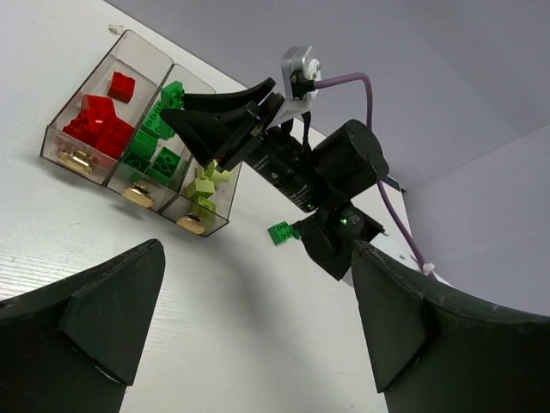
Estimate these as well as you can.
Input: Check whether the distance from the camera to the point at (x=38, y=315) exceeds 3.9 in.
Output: No
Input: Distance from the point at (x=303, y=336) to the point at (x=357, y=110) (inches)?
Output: 20 in
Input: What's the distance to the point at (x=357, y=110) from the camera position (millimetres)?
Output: 777 mm
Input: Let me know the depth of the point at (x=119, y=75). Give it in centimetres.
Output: 49 cm
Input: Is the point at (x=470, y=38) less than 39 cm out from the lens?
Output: No
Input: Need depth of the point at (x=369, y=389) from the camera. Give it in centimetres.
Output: 59 cm
